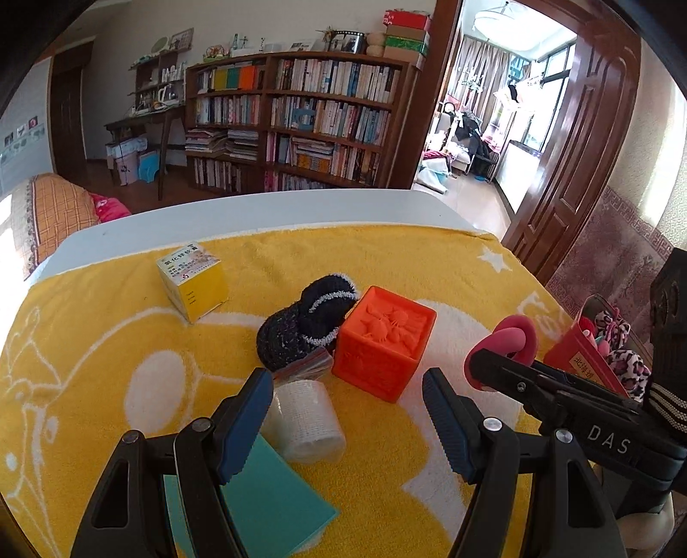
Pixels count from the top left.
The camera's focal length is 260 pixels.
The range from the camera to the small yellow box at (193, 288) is 0.19 m.
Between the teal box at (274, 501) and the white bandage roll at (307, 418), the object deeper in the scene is the white bandage roll.
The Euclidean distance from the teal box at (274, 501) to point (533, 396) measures 0.13 m.
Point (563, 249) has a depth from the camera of 0.84 m.
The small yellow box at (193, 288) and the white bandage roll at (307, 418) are 0.14 m apart.
